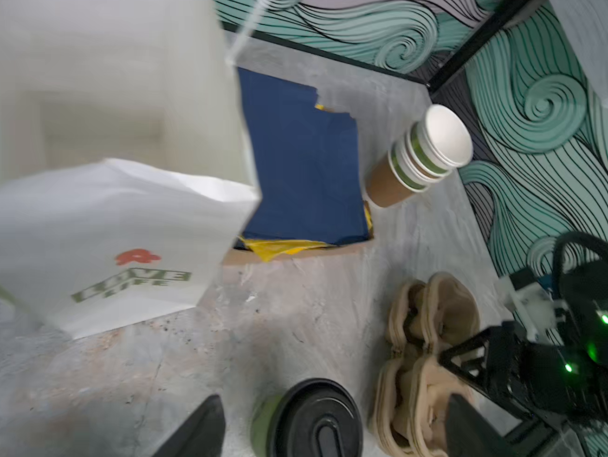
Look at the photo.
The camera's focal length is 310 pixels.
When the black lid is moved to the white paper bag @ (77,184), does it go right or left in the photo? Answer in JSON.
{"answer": "left"}

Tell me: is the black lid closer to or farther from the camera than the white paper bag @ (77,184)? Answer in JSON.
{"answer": "farther"}

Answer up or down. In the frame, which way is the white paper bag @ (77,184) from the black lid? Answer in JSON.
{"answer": "up"}

